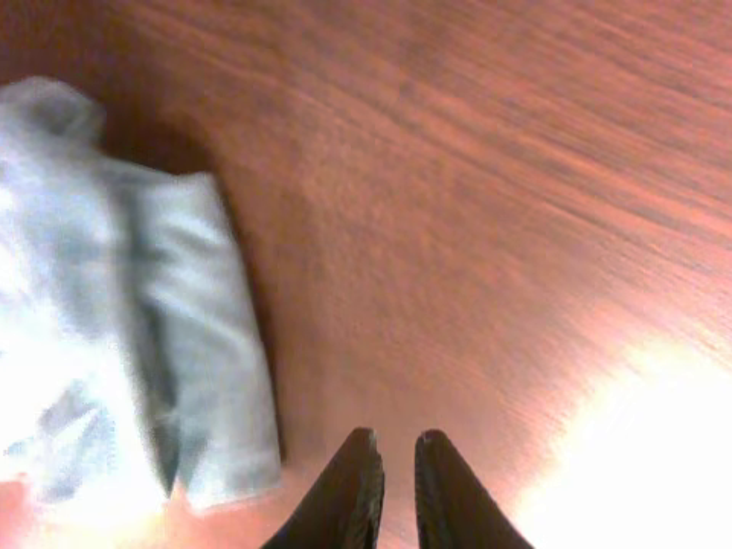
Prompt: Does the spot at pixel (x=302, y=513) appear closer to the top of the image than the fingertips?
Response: no

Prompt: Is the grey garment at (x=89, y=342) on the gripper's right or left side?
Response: left

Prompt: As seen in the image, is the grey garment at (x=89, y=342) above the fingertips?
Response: yes

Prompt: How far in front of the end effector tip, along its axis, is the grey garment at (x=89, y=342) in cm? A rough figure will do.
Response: 5 centimeters

